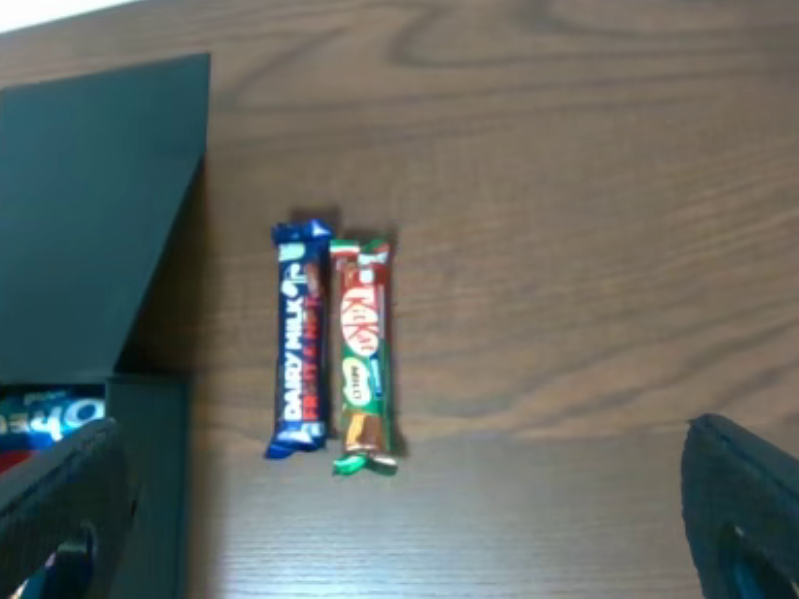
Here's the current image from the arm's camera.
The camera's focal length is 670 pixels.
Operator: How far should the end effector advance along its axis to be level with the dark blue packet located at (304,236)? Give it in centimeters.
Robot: about 31.4 centimeters
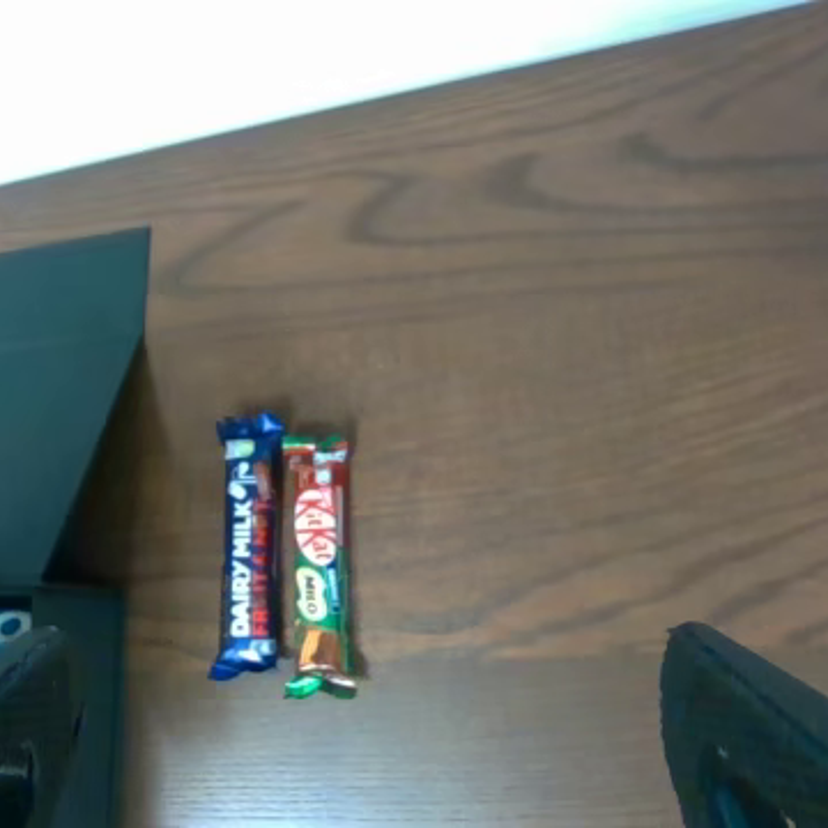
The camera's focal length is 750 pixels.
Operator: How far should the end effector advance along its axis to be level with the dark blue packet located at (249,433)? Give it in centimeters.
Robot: about 31.4 centimeters
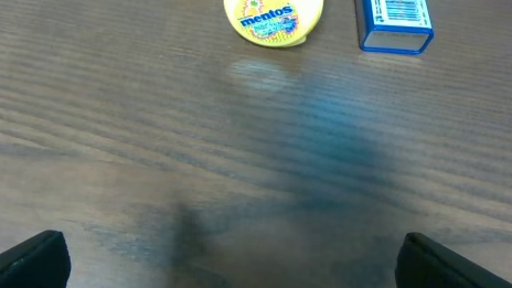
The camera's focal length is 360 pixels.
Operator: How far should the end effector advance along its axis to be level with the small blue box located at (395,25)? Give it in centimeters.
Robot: about 14.3 centimeters
